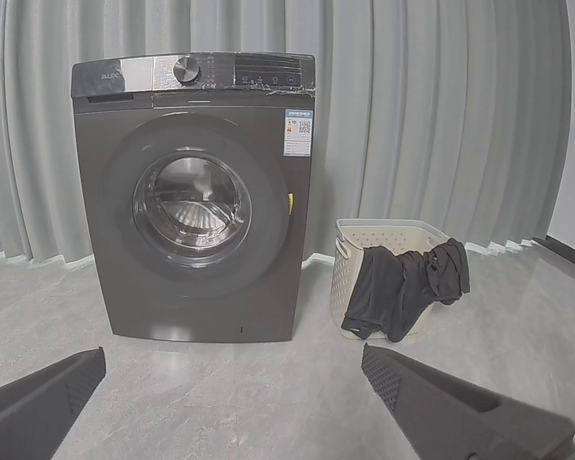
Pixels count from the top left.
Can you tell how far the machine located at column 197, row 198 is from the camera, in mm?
698
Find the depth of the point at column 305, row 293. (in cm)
117.0
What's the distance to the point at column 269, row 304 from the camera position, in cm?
79.8
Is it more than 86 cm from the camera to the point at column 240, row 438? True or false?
false
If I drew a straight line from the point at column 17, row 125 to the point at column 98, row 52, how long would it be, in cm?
50.7
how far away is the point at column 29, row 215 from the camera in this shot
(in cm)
96.1
